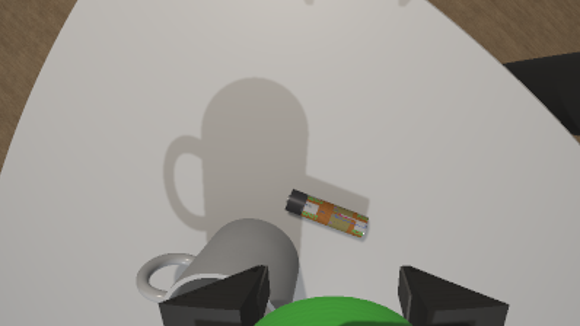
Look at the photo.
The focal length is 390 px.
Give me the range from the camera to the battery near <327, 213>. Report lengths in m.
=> That's 0.300 m.
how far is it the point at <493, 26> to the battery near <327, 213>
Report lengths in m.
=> I'd say 1.083 m.
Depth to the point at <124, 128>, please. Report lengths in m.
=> The point at <124, 128> sits about 0.326 m away.
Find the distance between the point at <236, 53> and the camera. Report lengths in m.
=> Depth: 0.304 m.
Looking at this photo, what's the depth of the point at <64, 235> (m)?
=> Looks like 0.354 m.
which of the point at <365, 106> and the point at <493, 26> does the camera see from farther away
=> The point at <493, 26> lies farther out.
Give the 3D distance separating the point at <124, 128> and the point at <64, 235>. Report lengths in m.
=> Just about 0.137 m.
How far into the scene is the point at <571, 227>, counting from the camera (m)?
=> That's 0.294 m.
